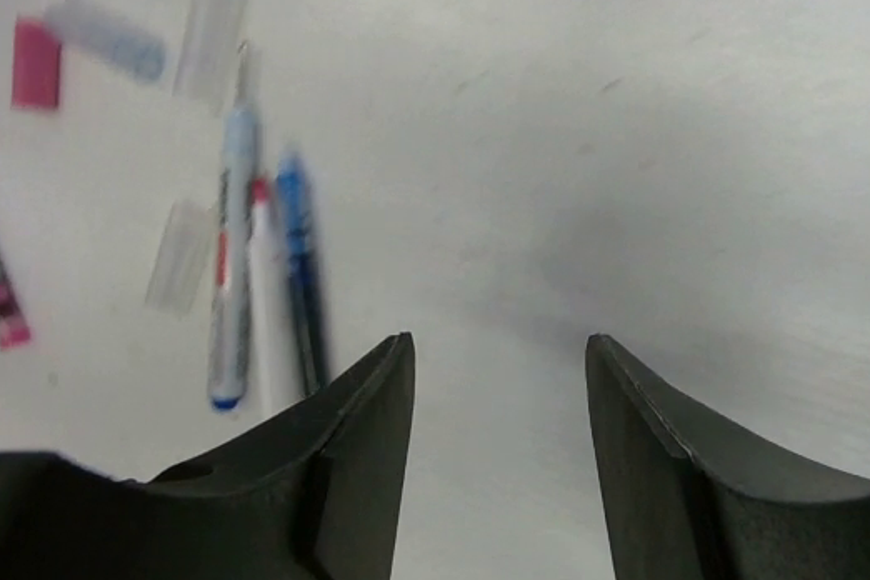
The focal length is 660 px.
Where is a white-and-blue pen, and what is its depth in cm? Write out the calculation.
Pixel: (234, 260)
Edge pixels: (227, 409), (245, 50)
Size in pixels = sqrt((245 - 227)**2 + (409 - 50)**2) = 359 px
Physical size ~ 12.3 cm
Distance from the camera = focal length * physical size / size in pixels = 660 * 12.3 / 359 = 22.6 cm
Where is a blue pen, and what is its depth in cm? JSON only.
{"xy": [302, 267], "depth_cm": 21.6}
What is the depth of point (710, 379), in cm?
19.4
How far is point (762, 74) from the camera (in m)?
0.174
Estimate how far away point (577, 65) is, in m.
0.186
